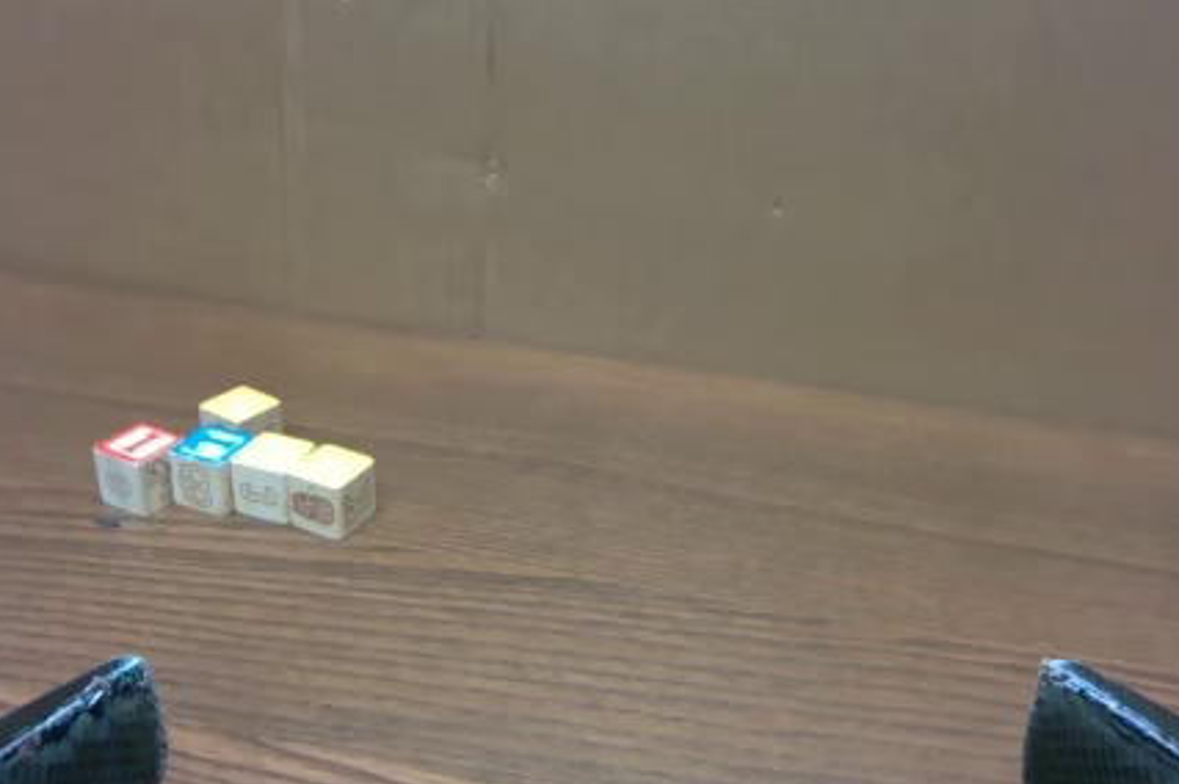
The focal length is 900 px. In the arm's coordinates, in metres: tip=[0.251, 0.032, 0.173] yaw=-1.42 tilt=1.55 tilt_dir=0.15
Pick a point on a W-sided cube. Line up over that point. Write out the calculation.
W-sided cube: pixel (133, 467)
Going straight down, the gripper lands: below the image
Error right in the image: about -0.201 m
Error up in the image: about 0.283 m
Image right, in the arm's axes = (cos(yaw), sin(yaw)) = (cos(-1.42), sin(-1.42)) = (0.150, -0.989)
Image up, in the arm's axes = (-sin(yaw), cos(yaw)) = (0.989, 0.150)
Move = error right * image right + error up * image up = -0.201 * (0.150, -0.989) + 0.283 * (0.989, 0.150) = (0.250, 0.241) m
Goal = tip + move = (0.251, 0.032) + (0.250, 0.241) = (0.501, 0.273) m
Distance to move = sqrt(0.250^2 + 0.241^2) = 0.347 m
Already lined up (within 0.02 m)? 0.347 >= 0.02, so no
